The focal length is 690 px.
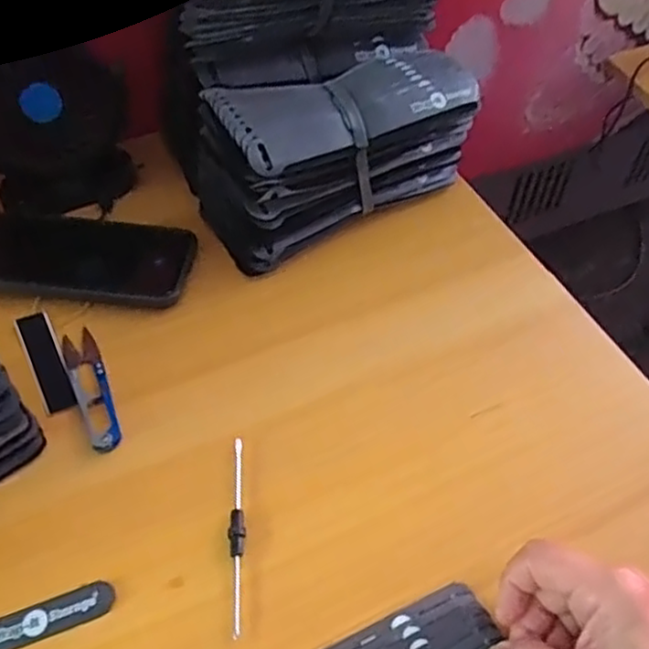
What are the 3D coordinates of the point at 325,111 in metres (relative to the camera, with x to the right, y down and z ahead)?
(0.001, -0.155, 0.496)

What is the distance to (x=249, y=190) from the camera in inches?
18.82

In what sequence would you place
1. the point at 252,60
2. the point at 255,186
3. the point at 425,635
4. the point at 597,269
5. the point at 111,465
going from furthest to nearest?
the point at 597,269 > the point at 252,60 > the point at 255,186 > the point at 111,465 > the point at 425,635

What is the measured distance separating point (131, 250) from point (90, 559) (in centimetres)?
30.5

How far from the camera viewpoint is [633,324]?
1167 mm

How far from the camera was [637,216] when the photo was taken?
1.322 m

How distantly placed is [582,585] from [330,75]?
1.387ft

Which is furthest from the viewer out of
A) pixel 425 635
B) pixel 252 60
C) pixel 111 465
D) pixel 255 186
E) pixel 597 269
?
pixel 597 269

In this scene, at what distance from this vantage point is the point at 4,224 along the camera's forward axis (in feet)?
1.829

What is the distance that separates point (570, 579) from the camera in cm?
32.3

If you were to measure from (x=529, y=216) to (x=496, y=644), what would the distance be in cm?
93.0

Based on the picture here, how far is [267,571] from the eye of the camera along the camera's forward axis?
0.382 meters

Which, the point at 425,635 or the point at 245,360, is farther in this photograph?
the point at 245,360

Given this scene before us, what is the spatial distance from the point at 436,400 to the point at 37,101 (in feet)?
1.168

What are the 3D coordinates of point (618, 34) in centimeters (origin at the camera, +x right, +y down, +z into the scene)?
(34.5, -34.1, 80.4)

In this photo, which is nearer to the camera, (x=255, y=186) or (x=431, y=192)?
(x=255, y=186)

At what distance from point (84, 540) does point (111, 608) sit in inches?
1.71

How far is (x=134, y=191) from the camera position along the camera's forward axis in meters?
0.579

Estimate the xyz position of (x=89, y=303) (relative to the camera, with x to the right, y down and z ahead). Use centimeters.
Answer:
(-17.4, -1.6, 50.5)

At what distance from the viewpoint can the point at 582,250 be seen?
119.8cm

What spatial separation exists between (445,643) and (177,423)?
205mm

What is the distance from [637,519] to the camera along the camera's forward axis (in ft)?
1.340
